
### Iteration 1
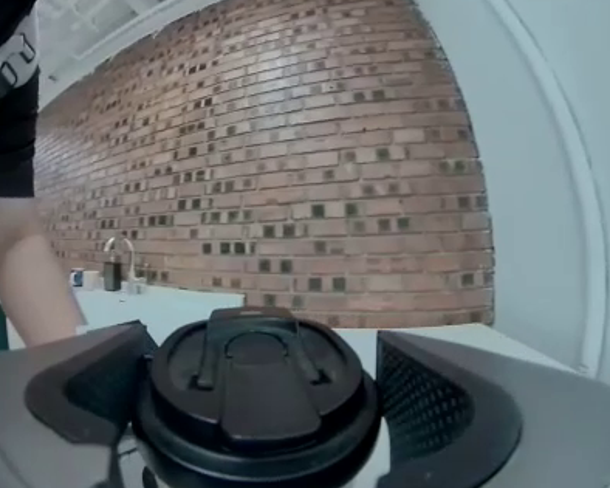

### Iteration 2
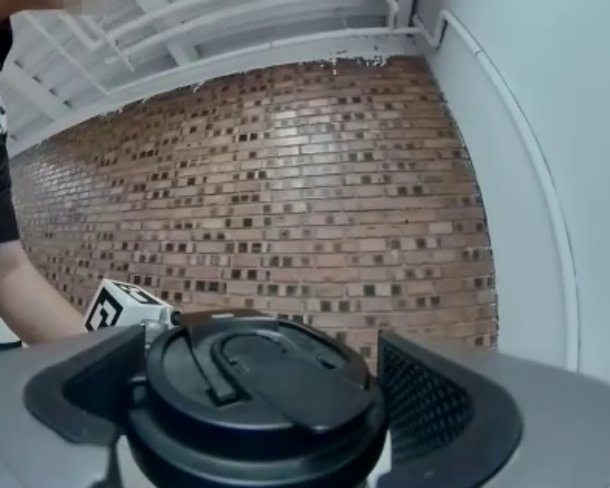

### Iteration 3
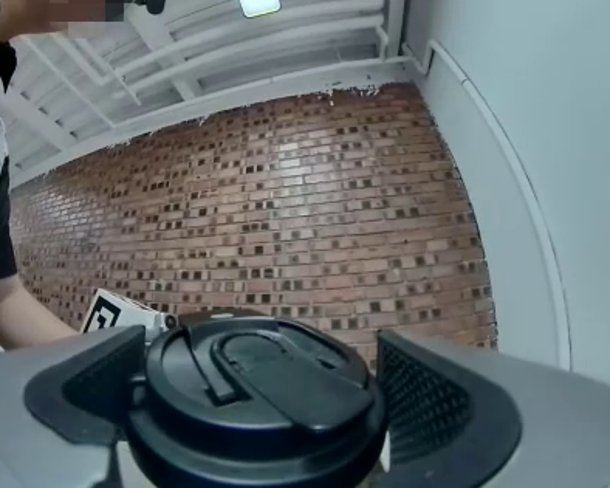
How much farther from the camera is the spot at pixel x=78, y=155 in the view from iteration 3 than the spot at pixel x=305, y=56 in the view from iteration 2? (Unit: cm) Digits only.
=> 33.9
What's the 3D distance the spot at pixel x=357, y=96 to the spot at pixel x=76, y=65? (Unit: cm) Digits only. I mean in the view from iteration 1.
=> 233.4
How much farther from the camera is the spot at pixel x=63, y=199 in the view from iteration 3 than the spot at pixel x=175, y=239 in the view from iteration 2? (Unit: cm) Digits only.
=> 38.0
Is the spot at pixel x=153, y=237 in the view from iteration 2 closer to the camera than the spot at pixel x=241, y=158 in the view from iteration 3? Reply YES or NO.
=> YES.
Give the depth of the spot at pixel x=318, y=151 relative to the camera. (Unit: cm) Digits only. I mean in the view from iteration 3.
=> 125.9
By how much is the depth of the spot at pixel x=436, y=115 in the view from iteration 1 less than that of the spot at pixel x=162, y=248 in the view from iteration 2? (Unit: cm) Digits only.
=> 32.1
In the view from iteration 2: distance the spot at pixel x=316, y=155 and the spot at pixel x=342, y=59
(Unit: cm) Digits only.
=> 74.3
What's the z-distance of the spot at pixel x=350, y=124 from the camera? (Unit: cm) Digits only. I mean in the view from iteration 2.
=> 110.2
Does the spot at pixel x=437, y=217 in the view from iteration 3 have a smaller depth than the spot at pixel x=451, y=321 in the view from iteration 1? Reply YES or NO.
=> NO.
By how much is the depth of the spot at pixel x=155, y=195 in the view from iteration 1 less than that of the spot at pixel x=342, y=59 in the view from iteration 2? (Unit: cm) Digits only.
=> 31.4
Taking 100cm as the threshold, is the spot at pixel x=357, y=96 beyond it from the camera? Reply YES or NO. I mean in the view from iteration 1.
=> NO.
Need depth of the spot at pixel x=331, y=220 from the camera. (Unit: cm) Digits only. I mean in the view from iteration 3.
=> 114.3
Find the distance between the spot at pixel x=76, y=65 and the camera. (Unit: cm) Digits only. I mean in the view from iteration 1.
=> 105.3
